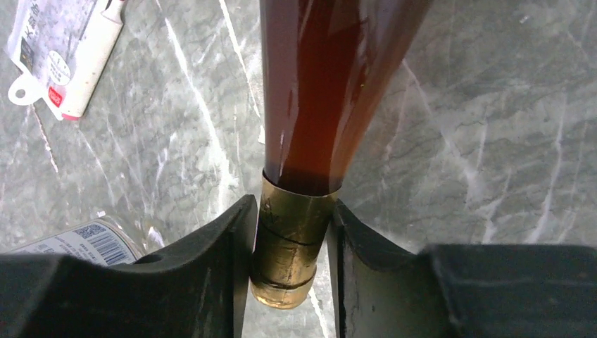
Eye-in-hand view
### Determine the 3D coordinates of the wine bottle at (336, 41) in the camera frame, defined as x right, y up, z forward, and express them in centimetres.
(0.9, 3.4, 8.2)

